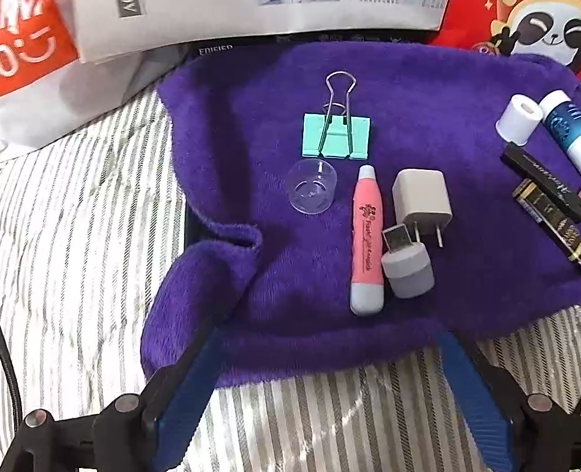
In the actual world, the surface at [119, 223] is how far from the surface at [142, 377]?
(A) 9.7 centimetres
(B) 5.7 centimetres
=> (A) 9.7 centimetres
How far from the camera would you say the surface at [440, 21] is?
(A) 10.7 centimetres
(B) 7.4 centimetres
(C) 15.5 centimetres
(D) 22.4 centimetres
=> (D) 22.4 centimetres
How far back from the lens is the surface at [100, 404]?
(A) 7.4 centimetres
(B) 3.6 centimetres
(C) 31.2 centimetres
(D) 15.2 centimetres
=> (D) 15.2 centimetres
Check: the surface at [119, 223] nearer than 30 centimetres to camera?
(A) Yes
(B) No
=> (A) Yes
